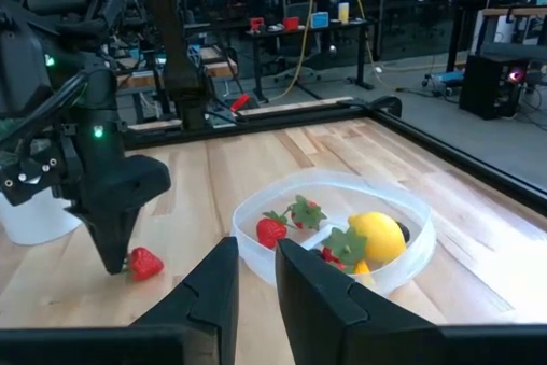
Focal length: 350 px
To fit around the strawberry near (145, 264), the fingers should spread 0.03 m.
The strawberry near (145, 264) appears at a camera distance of 0.35 m.
